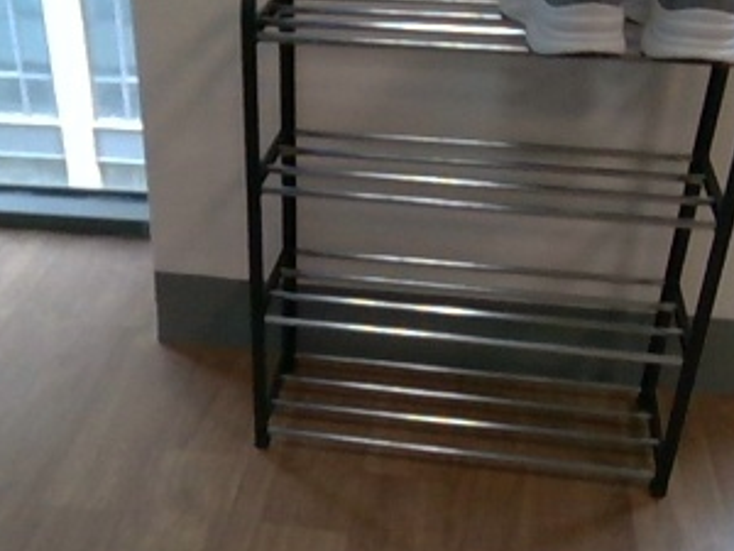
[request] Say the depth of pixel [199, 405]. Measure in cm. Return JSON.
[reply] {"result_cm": 119.7}
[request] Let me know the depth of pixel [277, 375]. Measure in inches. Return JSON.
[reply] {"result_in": 48.3}
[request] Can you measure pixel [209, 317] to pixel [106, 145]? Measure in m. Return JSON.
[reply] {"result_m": 0.587}
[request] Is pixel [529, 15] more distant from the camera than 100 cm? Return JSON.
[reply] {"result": false}
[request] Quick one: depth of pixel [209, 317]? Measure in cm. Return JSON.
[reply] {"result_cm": 130.8}
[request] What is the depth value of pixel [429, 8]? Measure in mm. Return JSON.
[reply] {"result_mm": 1064}
